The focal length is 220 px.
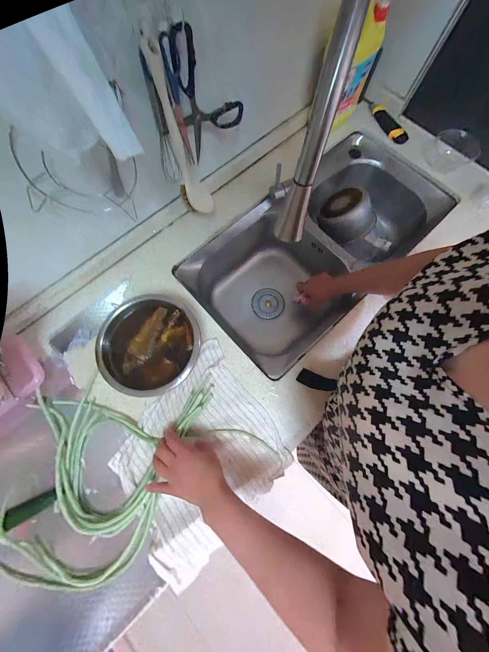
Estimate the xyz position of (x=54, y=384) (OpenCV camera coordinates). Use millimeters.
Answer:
(-401, 123, 458)

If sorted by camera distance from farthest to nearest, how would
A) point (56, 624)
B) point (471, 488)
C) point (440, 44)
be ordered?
point (56, 624) > point (440, 44) > point (471, 488)

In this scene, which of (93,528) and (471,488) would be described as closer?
(471,488)

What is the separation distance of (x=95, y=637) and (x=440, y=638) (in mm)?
986

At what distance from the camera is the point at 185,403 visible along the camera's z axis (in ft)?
1.463

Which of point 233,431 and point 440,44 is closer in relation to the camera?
point 233,431

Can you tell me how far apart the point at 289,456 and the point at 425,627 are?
0.324 m

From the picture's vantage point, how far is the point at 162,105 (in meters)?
0.359

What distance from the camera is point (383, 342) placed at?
0.748 feet

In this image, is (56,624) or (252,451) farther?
(56,624)

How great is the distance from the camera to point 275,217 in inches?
25.22

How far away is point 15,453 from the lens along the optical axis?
0.587 m

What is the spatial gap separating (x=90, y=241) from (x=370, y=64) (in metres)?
0.762

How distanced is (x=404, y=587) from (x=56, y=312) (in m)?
0.676

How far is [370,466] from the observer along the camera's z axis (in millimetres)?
176

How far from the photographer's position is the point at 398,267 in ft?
1.314

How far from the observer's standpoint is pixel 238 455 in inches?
16.70

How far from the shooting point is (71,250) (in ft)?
1.482

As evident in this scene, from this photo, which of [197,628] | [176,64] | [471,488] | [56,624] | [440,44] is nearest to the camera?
[471,488]

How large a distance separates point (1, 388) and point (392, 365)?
62.8 centimetres

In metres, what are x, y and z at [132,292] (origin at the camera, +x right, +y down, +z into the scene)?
(-0.266, -0.080, 0.515)

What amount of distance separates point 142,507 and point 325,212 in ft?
2.720

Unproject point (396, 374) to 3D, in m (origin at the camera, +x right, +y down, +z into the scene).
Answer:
(0.143, 0.045, 0.204)
